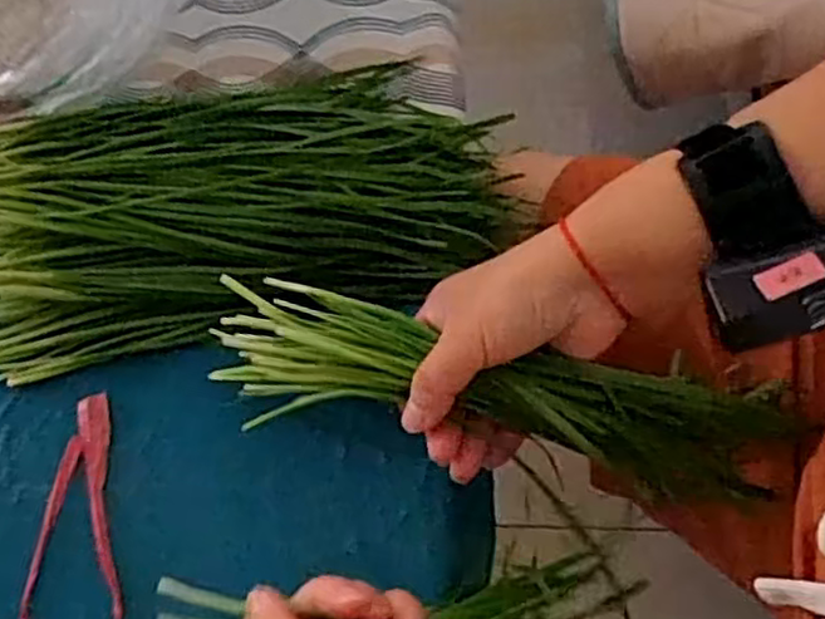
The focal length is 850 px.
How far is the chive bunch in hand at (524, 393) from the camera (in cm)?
42.7
